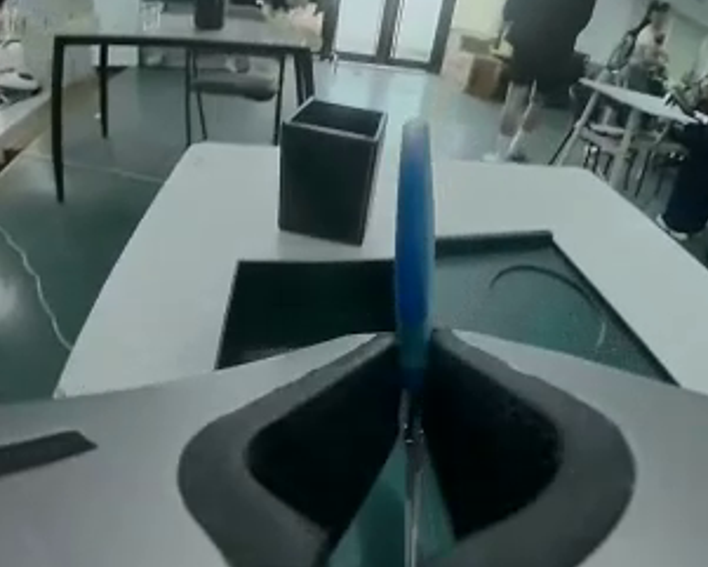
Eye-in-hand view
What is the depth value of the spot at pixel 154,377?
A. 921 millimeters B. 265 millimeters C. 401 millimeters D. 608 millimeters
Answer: B. 265 millimeters
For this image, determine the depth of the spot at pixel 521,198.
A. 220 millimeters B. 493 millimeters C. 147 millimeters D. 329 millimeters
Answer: B. 493 millimeters
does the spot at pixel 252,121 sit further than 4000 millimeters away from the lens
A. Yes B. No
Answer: B. No
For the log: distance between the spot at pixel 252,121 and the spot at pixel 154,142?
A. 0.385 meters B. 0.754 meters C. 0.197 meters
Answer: B. 0.754 meters
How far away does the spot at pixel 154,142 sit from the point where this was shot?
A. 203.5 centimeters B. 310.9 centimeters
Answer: A. 203.5 centimeters
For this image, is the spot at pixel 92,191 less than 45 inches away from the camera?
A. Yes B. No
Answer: B. No
